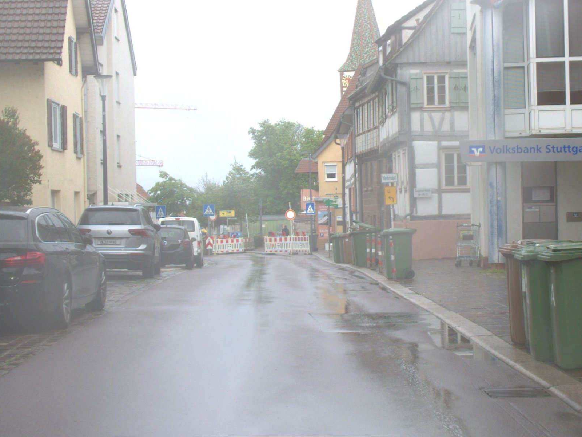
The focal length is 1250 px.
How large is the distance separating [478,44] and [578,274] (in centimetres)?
2720

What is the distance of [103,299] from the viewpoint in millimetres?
17413

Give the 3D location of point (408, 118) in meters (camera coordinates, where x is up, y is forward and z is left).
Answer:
(3.43, 42.92, -4.04)

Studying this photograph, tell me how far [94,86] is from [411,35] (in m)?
12.7

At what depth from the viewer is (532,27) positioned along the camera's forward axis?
28277 mm

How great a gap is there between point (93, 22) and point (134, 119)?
37.7 ft

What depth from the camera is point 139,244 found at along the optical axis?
26934 mm

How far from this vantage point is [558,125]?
27.4m

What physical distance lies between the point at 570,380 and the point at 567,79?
18018 millimetres

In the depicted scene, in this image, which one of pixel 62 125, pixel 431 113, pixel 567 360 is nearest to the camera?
pixel 567 360

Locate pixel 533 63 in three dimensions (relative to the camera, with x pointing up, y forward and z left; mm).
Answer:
(3475, 28211, -5502)

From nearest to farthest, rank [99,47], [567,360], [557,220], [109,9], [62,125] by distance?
[567,360]
[557,220]
[62,125]
[99,47]
[109,9]

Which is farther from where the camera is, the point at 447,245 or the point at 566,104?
the point at 447,245

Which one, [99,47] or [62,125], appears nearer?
[62,125]

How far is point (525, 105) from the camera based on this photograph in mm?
28318

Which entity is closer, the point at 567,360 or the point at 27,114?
the point at 567,360

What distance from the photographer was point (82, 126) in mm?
44104

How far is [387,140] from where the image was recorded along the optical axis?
53936 mm

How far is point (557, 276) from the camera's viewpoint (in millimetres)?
11069

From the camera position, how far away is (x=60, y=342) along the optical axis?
44.4 ft

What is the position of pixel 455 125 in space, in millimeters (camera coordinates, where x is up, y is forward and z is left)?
(3139, 42389, -5583)

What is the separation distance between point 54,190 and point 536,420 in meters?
32.1

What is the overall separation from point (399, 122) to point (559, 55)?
19576mm
